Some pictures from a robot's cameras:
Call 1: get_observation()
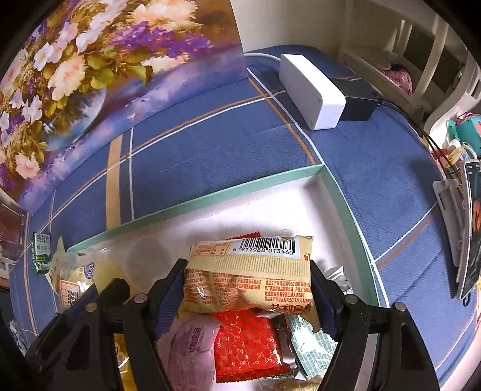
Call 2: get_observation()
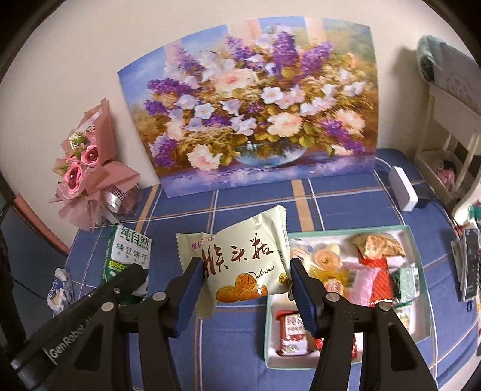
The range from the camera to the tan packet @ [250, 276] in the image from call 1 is 8.9 centimeters.
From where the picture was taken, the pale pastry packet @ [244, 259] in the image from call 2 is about 10.5 centimeters away.
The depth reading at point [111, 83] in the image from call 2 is 31.3 centimeters.
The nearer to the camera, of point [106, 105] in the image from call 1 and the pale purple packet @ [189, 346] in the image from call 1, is the pale purple packet @ [189, 346] in the image from call 1.
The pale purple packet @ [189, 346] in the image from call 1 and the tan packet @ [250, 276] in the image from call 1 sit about 6.5 centimeters from each other.
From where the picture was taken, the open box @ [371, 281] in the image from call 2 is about 21.7 centimeters away.
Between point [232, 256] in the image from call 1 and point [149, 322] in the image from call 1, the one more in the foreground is point [149, 322] in the image from call 1.
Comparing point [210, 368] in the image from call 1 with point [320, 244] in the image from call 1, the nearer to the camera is point [210, 368] in the image from call 1.
